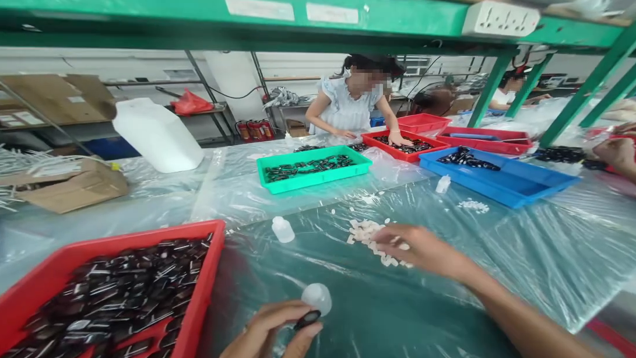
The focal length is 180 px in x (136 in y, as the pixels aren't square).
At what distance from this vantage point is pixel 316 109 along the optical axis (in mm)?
980

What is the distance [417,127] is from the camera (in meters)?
0.97

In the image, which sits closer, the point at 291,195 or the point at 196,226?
the point at 196,226

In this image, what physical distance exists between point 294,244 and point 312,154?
54.3 centimetres

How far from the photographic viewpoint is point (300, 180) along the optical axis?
1.945 ft

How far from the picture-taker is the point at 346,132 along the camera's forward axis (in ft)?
3.33

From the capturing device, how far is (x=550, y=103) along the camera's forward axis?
707mm

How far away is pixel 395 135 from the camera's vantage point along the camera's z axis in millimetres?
851

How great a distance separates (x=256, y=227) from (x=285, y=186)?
7.13 inches

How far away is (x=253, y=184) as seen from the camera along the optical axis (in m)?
0.66

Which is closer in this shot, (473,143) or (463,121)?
(473,143)

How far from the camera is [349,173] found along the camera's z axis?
626 mm

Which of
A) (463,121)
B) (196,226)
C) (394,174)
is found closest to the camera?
(196,226)

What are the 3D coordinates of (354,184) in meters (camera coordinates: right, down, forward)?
(0.125, 0.026, 0.597)

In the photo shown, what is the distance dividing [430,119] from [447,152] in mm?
638

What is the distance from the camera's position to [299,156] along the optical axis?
833mm

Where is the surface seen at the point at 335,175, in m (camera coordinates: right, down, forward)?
(0.063, -0.015, 0.615)

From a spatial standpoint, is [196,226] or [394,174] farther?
[394,174]

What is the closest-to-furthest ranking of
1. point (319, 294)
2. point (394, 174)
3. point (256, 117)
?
point (319, 294), point (394, 174), point (256, 117)

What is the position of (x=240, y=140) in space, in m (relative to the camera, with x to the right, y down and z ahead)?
(-1.295, -0.893, 3.408)

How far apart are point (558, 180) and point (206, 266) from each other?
0.93m

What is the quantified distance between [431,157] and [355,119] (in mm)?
614

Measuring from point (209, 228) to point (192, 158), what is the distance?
0.52 m
